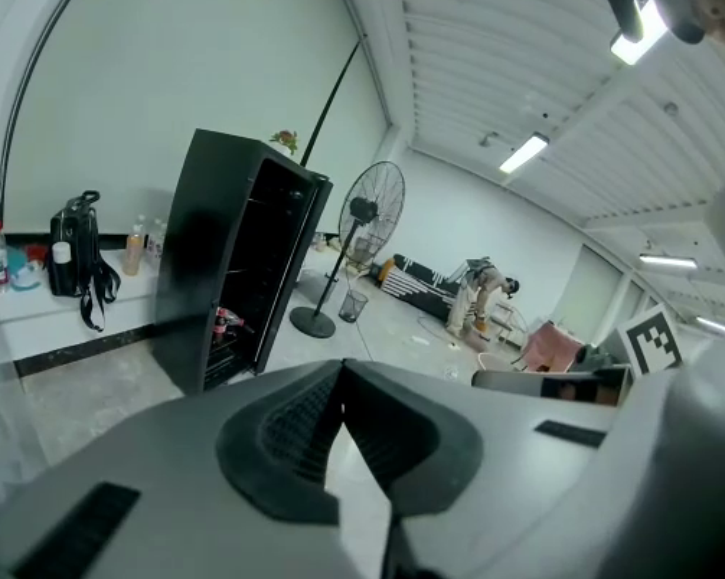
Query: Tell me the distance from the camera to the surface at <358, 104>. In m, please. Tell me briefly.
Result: Depth: 1.83 m.
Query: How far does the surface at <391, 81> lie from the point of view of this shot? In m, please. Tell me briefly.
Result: 1.85 m or so.
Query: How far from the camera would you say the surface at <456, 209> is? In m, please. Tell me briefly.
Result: I'd estimate 3.77 m.
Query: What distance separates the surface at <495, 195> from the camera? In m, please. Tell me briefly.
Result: 3.60 m from the camera.
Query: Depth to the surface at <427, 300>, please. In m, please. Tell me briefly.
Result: It's roughly 3.64 m from the lens.
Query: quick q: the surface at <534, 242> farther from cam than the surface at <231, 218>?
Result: yes
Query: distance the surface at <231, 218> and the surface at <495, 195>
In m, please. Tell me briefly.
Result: It comes to 4.50 m.
